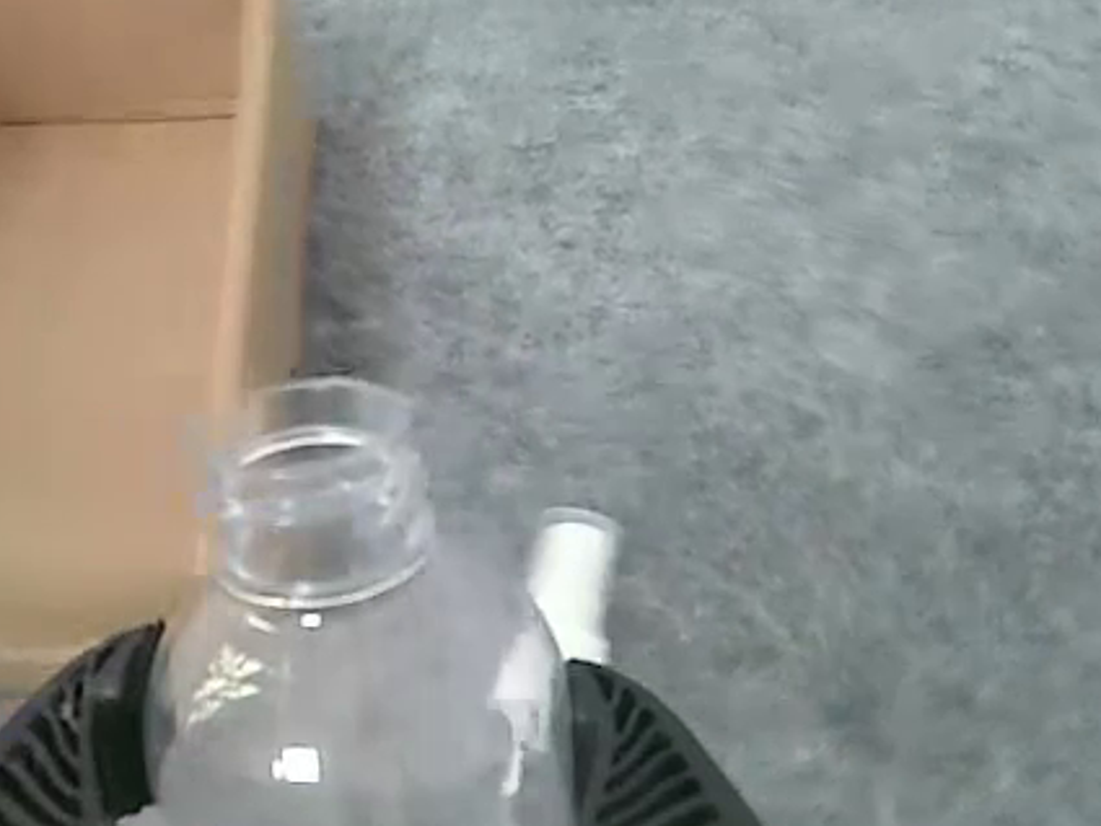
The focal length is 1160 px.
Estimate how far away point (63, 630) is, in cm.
27.2
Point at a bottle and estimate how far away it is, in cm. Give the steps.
Position in the image: (358, 710)
Edges: (152, 757), (566, 736)
Span in pixels = sqrt((566 - 152)**2 + (757 - 736)**2) = 415 px
Real span ~ 4.3 cm
Distance from the camera = focal length * real span / span in pixels = 1160 * 4.3 / 415 = 12.0 cm
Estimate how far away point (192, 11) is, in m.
0.286
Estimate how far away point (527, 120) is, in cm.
31.8
